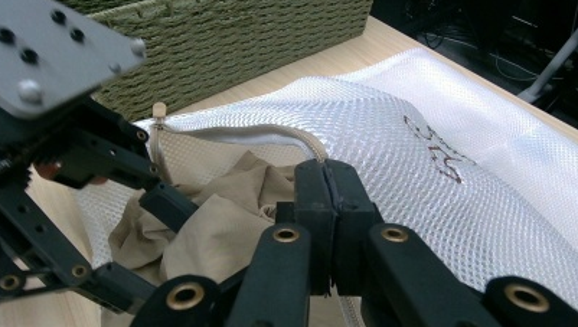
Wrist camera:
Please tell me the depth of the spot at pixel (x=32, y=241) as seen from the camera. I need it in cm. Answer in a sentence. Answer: The camera sees the spot at pixel (x=32, y=241) at a depth of 12.1 centimeters.
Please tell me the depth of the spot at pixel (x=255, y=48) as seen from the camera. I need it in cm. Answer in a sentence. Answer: The camera sees the spot at pixel (x=255, y=48) at a depth of 36.1 centimeters.
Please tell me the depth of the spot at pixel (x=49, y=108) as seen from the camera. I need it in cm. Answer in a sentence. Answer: The camera sees the spot at pixel (x=49, y=108) at a depth of 9.6 centimeters.
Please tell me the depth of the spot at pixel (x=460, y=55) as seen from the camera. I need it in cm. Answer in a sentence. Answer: The camera sees the spot at pixel (x=460, y=55) at a depth of 161.3 centimeters.
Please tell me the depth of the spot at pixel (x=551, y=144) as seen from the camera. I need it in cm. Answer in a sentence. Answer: The camera sees the spot at pixel (x=551, y=144) at a depth of 32.2 centimeters.
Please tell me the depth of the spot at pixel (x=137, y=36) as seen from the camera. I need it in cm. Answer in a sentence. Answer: The camera sees the spot at pixel (x=137, y=36) at a depth of 27.1 centimeters.
